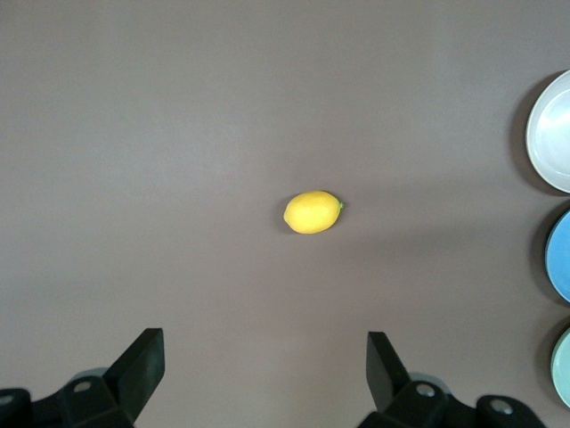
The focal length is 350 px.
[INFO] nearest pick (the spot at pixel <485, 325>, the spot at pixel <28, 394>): spot at pixel <28, 394>
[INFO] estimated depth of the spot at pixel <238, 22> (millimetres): 525
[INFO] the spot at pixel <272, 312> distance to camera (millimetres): 600
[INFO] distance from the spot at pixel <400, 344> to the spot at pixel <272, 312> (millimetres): 233
